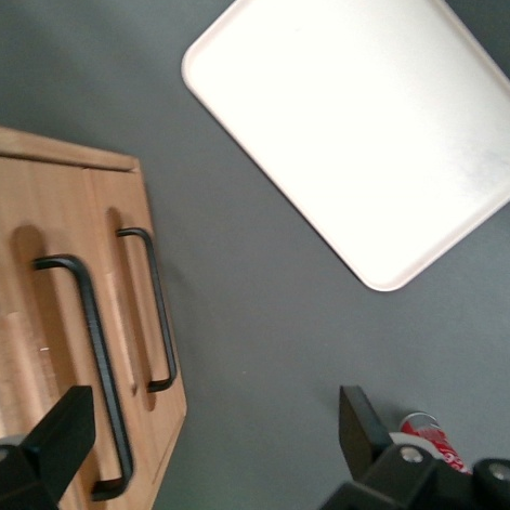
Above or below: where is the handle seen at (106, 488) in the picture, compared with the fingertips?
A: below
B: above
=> A
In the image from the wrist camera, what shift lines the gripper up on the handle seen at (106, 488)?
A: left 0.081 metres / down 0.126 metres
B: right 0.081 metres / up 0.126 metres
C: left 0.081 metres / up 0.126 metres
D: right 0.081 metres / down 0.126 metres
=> A
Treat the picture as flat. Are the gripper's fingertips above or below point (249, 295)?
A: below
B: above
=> A
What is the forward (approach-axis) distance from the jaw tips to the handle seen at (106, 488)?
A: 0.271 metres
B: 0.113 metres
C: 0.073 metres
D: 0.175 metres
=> B
